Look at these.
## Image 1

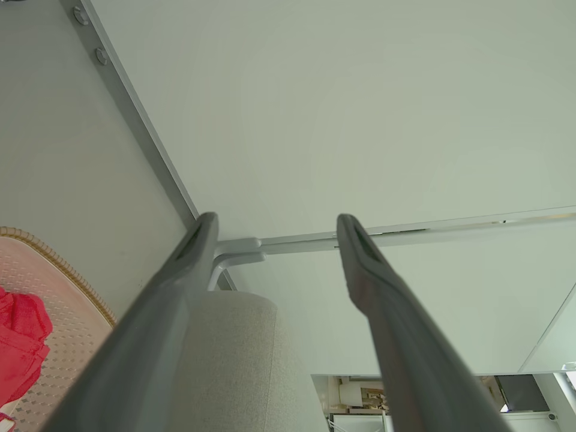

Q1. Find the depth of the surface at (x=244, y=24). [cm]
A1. 52.1

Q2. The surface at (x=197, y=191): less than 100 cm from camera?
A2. Yes

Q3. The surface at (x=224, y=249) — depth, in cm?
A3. 90.0

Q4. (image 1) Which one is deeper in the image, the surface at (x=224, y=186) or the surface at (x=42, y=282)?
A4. surface at (x=224, y=186)

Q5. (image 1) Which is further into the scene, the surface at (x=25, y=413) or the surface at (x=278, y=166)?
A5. surface at (x=278, y=166)

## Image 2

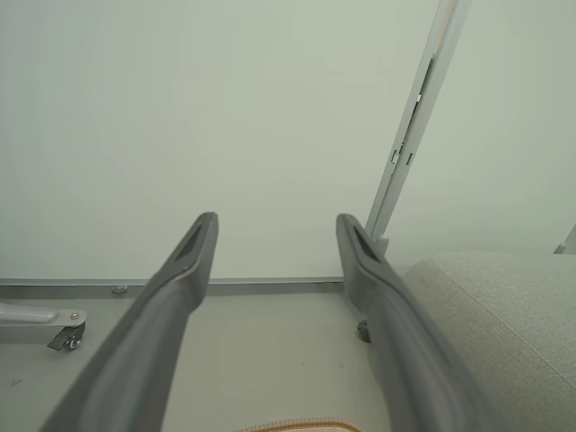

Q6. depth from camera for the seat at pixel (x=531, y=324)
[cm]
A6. 46.1

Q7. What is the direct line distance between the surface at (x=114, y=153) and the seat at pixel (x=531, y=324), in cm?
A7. 78.4

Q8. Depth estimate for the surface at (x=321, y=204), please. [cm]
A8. 77.9

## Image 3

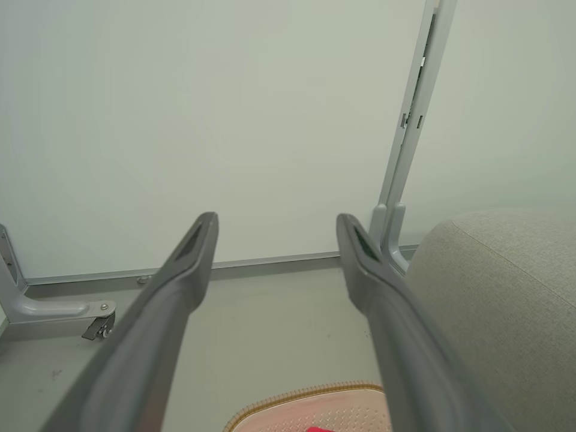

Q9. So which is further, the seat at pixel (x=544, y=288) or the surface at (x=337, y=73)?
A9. surface at (x=337, y=73)

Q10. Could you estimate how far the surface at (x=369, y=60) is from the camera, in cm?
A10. 66.0

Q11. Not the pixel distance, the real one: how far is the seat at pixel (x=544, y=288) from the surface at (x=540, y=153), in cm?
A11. 73.9

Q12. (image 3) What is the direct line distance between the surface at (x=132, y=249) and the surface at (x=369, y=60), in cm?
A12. 70.6

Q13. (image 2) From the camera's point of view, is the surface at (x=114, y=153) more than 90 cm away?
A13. No

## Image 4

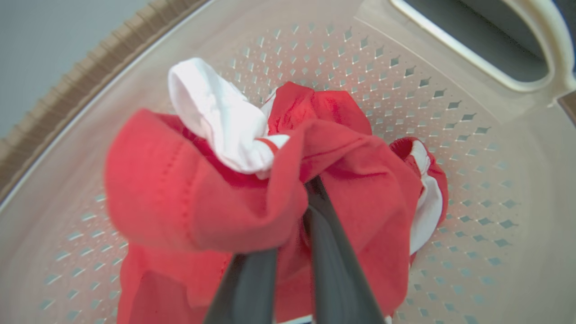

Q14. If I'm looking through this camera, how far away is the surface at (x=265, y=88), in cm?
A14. 18.1

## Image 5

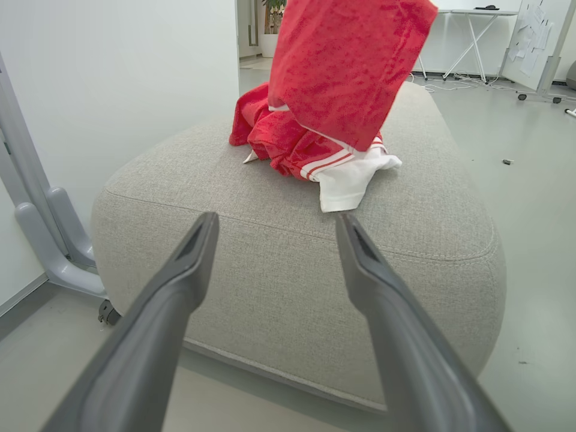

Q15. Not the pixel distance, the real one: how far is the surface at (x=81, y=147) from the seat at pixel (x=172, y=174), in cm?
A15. 36.8

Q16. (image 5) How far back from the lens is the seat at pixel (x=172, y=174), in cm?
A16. 37.9

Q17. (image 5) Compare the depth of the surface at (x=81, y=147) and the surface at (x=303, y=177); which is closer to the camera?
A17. surface at (x=303, y=177)

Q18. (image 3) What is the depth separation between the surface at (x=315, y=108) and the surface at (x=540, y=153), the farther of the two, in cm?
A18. 28.0

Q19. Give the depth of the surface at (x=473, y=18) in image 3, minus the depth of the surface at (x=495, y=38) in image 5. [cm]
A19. -263.0

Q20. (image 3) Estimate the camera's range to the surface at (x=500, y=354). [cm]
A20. 46.5

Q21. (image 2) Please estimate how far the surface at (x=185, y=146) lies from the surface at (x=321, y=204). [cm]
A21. 36.9

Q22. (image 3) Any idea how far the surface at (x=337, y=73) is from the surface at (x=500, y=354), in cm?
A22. 60.0

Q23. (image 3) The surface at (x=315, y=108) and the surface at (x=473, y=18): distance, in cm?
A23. 42.9

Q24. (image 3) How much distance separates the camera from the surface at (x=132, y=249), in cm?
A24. 68.7

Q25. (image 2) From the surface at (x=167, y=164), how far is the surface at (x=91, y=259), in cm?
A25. 29.0

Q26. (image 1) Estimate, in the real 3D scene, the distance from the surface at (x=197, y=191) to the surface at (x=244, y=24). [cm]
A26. 42.3

